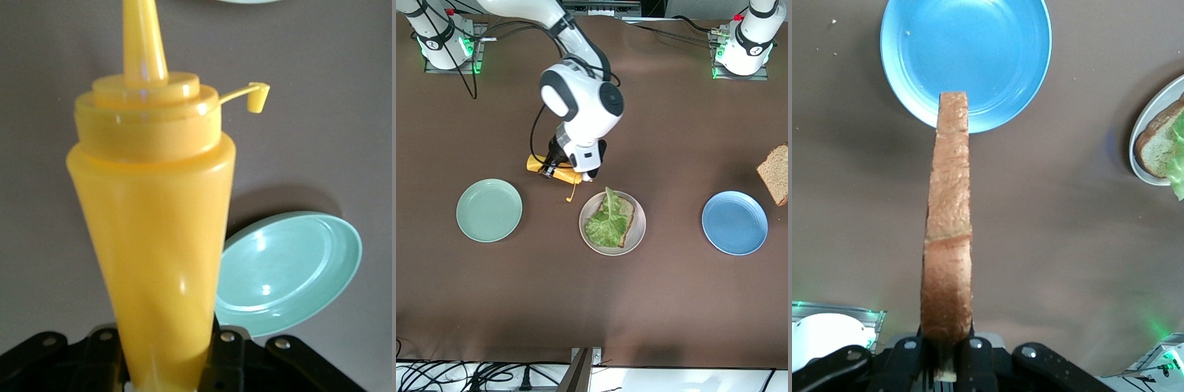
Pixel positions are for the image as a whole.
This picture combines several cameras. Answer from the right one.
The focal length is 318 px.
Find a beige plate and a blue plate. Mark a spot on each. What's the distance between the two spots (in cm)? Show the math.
Beige plate: at (1144, 173), depth ≈ 51.4 cm
Blue plate: at (966, 61), depth ≈ 38.7 cm
Gap in the image plane ≈ 31.7 cm
Depth gap = 51.4 - 38.7 = 12.7 cm
Distance = √(gap in the image plane² + depth gap²) = √(31.7² + 12.7²) = 34.1 cm
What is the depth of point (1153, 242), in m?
0.66
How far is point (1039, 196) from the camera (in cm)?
53.7
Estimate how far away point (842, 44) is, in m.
0.36
